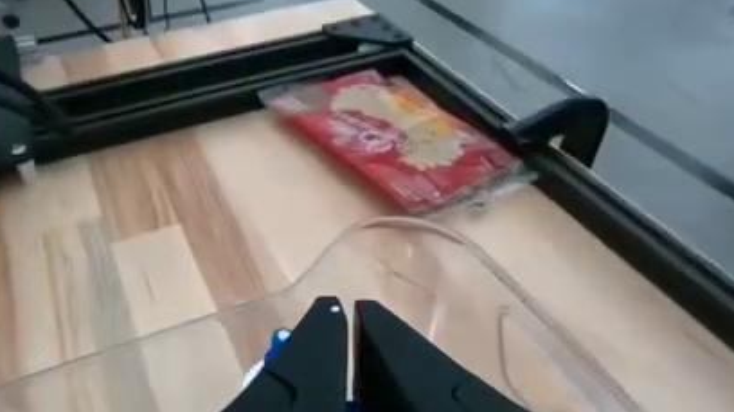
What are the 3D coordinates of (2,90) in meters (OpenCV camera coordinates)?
(-0.267, -0.085, 0.401)

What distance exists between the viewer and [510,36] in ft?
8.71

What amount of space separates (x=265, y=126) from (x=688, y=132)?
204.3 cm

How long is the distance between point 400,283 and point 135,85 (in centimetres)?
27.8

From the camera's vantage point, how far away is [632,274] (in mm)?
351

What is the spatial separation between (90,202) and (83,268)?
63 millimetres

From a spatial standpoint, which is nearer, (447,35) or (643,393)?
(643,393)

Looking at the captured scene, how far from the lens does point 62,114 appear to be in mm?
407

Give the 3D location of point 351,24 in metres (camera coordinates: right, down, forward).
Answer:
(-0.016, -0.167, 0.546)

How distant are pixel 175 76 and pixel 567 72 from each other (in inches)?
86.69

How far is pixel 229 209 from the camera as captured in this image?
37.4 cm

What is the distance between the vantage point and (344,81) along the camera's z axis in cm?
47.5

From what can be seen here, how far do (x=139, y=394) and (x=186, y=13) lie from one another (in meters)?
2.77

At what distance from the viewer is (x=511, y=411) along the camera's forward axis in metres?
0.07

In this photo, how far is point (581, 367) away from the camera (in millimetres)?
299

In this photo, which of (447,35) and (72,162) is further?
(447,35)

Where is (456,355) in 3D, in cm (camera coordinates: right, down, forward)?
(4.4, 7.5, 29.9)

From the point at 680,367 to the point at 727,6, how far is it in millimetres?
3234

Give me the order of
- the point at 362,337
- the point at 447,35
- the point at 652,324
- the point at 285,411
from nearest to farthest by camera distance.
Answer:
the point at 285,411, the point at 362,337, the point at 652,324, the point at 447,35

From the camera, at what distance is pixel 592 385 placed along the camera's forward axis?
0.29 meters

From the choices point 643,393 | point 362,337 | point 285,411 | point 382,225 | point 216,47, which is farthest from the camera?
point 216,47

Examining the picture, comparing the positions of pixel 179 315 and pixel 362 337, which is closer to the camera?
pixel 362 337

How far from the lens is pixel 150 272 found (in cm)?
32.8
